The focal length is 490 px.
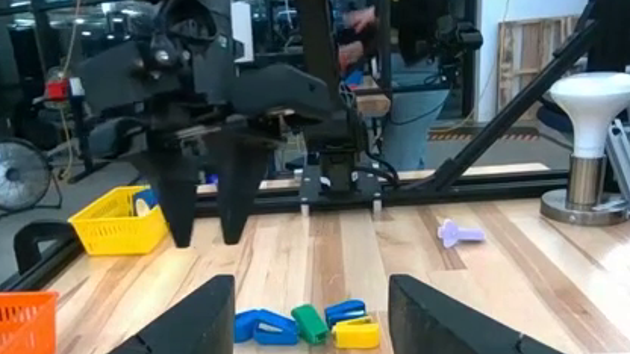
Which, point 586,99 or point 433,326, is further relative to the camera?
point 586,99

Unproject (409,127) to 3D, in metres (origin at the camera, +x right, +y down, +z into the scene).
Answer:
(0.367, -0.191, 1.998)

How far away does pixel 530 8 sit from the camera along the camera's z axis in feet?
15.048

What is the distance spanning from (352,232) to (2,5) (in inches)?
204.13

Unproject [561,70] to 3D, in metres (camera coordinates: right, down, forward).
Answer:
(0.326, -0.141, 0.695)

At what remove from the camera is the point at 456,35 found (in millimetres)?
1970

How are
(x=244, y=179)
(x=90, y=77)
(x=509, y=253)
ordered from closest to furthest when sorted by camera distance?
(x=90, y=77)
(x=244, y=179)
(x=509, y=253)

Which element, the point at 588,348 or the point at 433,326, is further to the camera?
the point at 588,348

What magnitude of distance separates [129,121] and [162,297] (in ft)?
0.789

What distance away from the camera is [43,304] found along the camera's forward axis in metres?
0.411

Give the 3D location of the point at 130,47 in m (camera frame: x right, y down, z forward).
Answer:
(-0.103, -0.072, 0.270)

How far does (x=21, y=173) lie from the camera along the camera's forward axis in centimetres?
330.5

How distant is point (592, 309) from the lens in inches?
17.77

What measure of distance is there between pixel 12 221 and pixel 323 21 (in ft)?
11.911

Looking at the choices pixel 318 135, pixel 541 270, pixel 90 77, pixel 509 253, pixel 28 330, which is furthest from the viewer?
pixel 318 135

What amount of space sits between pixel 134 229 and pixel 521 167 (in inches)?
24.09

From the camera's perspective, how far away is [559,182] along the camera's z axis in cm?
75.2

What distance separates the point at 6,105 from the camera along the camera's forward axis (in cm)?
469.8

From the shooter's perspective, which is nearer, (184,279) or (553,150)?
(184,279)

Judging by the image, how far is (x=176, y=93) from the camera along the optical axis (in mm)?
302

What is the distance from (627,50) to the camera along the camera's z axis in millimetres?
698

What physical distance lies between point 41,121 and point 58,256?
485.3cm

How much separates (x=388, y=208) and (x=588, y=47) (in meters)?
0.336
